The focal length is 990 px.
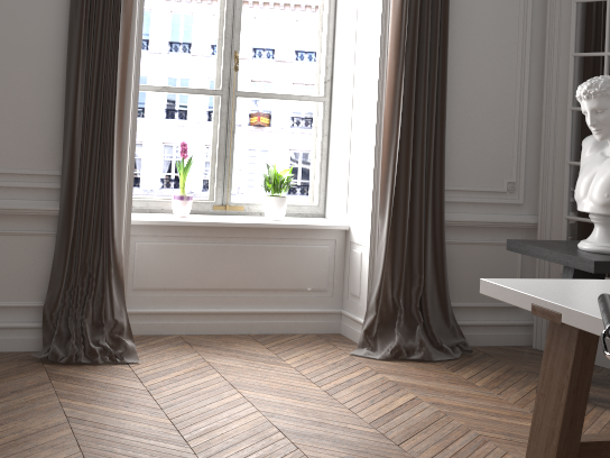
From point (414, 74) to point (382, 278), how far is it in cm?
122

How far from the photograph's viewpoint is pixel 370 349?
19.7 feet

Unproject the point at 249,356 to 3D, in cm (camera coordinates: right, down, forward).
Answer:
(-32, 71, 575)

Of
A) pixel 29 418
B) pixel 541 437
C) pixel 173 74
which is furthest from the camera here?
pixel 173 74

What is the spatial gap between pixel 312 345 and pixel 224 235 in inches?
32.9

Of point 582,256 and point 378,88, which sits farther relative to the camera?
point 378,88

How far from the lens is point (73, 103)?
208 inches

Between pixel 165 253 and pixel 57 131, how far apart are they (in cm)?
108

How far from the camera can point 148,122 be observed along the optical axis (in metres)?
9.15

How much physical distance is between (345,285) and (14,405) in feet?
8.37

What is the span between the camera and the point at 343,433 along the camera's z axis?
452 cm

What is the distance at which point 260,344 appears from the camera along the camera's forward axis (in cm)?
607

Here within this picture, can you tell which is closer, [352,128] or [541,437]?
[541,437]

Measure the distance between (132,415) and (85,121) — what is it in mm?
1681

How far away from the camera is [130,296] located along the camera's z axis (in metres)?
6.02

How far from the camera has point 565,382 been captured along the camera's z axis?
3.80 m

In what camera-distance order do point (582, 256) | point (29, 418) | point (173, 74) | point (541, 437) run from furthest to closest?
point (173, 74) → point (582, 256) → point (29, 418) → point (541, 437)

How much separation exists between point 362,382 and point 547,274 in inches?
65.8

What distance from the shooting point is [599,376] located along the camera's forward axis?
5.94m

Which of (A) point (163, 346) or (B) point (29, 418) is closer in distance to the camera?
(B) point (29, 418)

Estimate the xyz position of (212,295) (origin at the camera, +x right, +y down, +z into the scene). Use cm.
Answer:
(-57, 41, 621)

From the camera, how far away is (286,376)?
5387 millimetres

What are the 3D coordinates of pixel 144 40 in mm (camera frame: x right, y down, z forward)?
(-1492, -1732, 9027)
